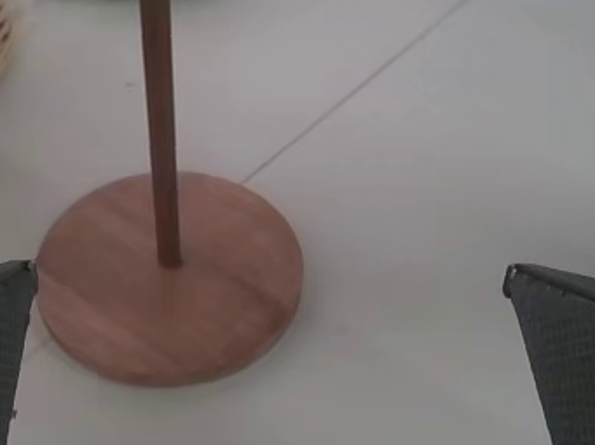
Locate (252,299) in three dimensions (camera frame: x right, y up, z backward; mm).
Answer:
(-23, -38, -338)

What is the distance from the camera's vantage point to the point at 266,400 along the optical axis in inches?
12.18

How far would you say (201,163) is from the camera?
417 millimetres

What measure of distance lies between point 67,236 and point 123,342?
76 mm

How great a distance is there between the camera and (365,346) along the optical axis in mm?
334

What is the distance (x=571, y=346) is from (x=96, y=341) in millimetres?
261

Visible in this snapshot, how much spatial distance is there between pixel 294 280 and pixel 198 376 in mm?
71

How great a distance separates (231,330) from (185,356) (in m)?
0.03

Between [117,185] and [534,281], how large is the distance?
1.036 feet

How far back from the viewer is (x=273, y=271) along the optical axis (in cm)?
35.1

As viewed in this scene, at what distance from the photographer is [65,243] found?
0.35m

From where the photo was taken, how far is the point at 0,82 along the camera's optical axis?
18.20 inches

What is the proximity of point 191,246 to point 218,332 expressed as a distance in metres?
0.06

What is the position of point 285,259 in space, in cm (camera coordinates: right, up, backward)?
(-0.7, -1.9, -35.7)

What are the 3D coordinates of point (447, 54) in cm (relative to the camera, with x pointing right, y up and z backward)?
(10.7, 12.1, -51.9)

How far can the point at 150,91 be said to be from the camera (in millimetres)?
282

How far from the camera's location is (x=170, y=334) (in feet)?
1.05

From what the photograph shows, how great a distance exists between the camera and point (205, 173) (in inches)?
15.64
